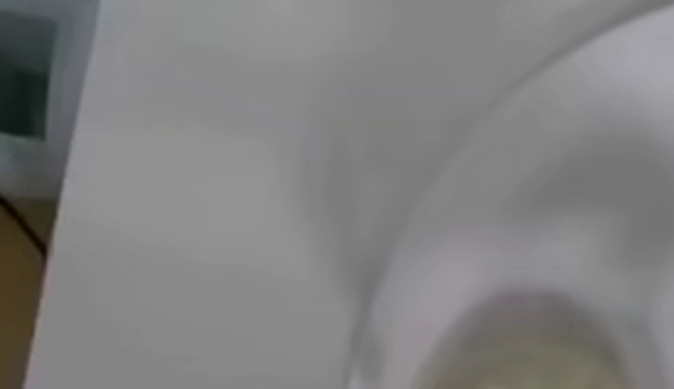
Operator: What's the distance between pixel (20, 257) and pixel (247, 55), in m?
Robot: 0.873
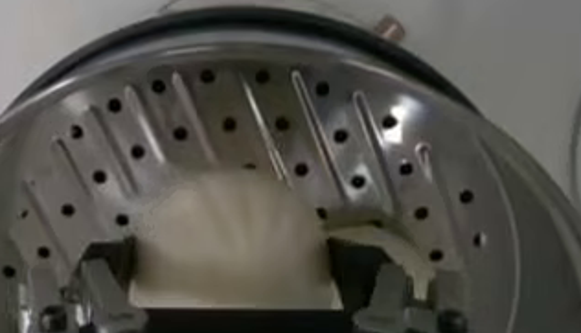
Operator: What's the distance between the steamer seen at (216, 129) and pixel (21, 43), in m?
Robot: 0.201
